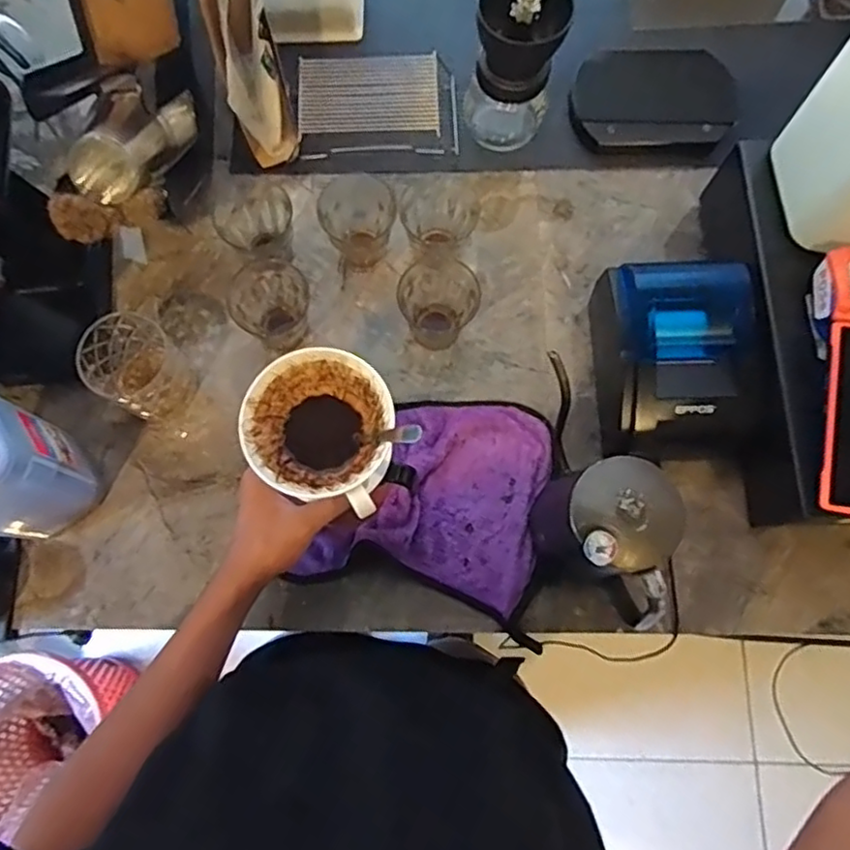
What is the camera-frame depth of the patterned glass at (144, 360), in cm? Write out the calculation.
Edge pixels: (82, 335), (193, 394)
Actual size across the line of sight ≈ 12.4 cm
Apparent size = sqrt((193 - 82)^2 + (394 - 335)^2) = 126 px
Focal length ≈ 660 px
Distance from the camera = focal length * actual size / apparent size = 660 * 12.4 / 126 = 65.0 cm
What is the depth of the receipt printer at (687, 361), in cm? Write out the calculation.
Edge pixels: (662, 263), (662, 459)
Actual size across the line of sight ≈ 18.8 cm
Apparent size = 459 - 263 = 196 px
Distance from the camera = focal length * actual size / apparent size = 660 * 18.8 / 196 = 63.3 cm
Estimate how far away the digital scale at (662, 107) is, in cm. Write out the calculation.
Edge pixels: (568, 100), (737, 100)
Actual size across the line of sight ≈ 18.9 cm
Apparent size = 737 - 568 = 169 px
Distance from the camera = focal length * actual size / apparent size = 660 * 18.9 / 169 = 73.8 cm
